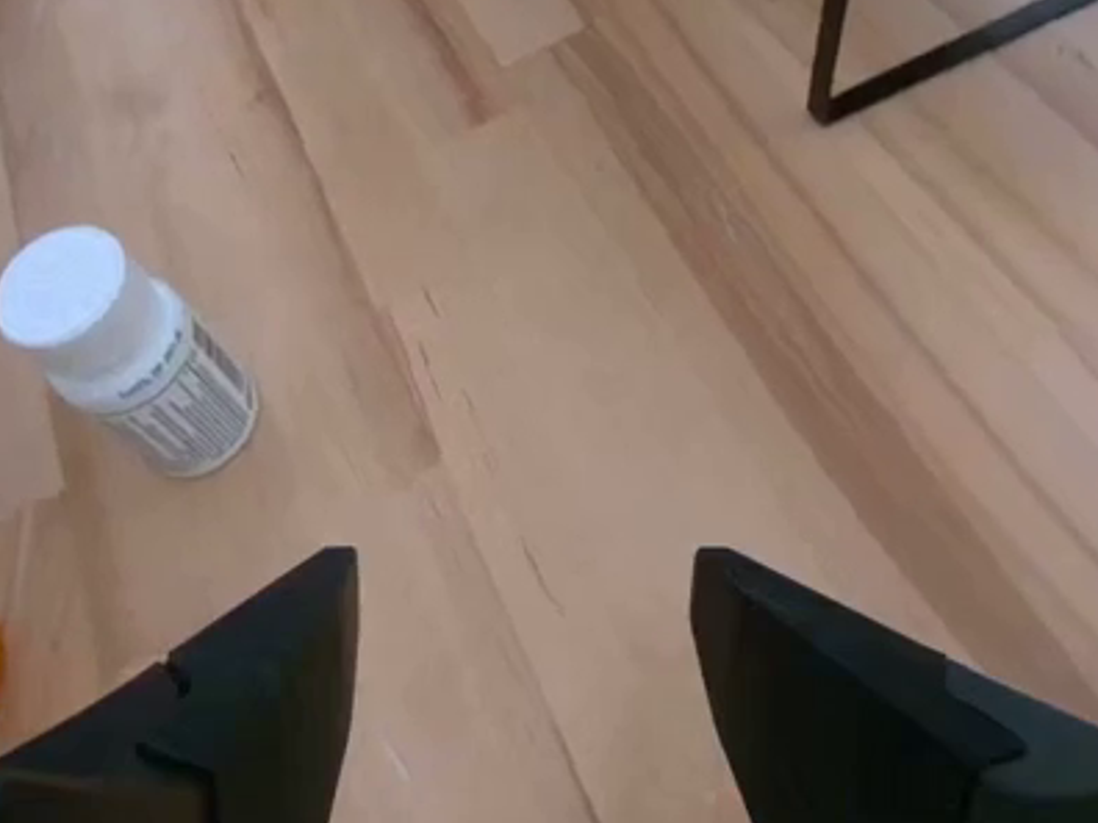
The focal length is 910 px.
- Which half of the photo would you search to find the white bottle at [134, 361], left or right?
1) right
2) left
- 2
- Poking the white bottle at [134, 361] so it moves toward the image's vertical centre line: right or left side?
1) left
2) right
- 1
